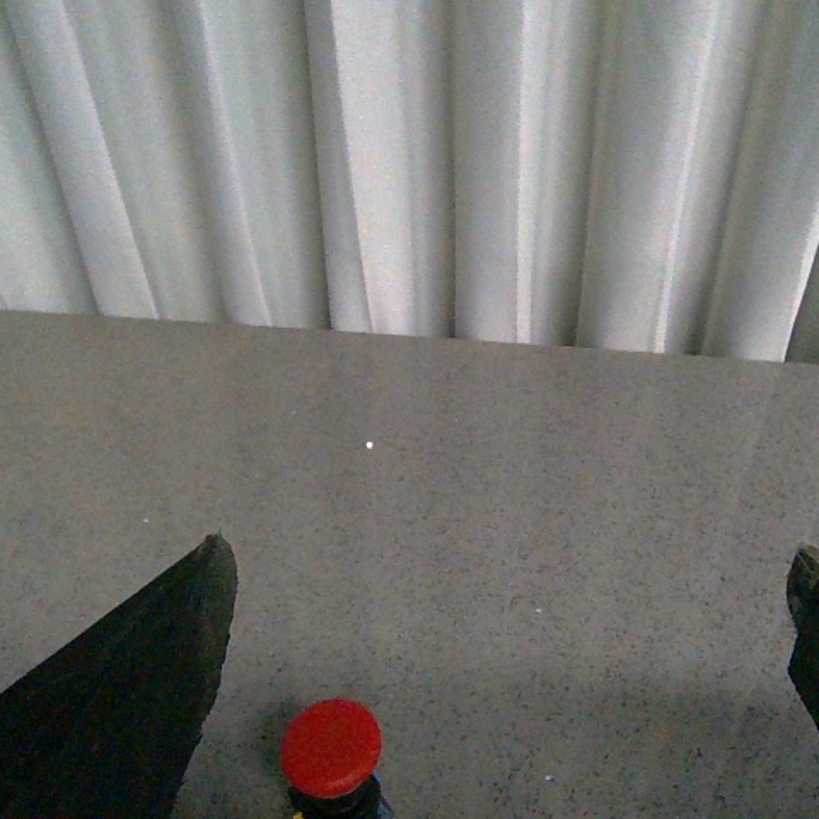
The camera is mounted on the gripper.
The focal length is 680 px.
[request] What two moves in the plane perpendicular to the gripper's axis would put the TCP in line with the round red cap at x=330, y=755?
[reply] 5.2 cm left, then 16.7 cm down
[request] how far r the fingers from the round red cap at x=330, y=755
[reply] approx. 19.2 cm
